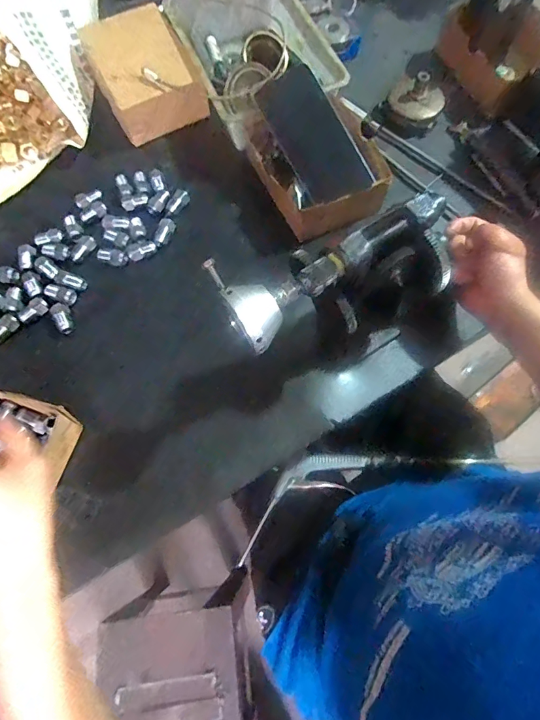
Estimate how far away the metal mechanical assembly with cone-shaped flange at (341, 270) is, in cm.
34.4
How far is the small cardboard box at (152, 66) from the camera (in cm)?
56.8
